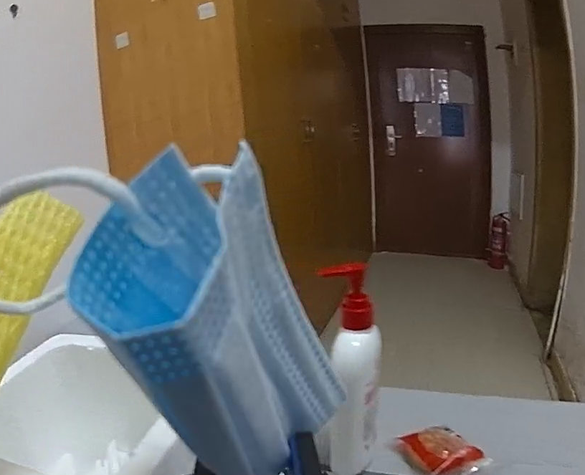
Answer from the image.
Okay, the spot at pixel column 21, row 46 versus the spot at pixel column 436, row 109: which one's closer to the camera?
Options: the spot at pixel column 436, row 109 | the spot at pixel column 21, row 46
the spot at pixel column 21, row 46
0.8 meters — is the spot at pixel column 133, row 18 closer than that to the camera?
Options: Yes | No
No
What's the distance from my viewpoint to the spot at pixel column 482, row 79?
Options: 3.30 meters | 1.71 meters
3.30 meters
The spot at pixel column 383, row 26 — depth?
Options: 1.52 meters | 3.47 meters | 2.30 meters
3.47 meters
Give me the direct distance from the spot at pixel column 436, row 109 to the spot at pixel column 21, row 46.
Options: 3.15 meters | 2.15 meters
3.15 meters
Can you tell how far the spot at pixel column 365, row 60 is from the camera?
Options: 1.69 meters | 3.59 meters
3.59 meters
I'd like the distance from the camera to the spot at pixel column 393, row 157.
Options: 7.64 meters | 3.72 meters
3.72 meters
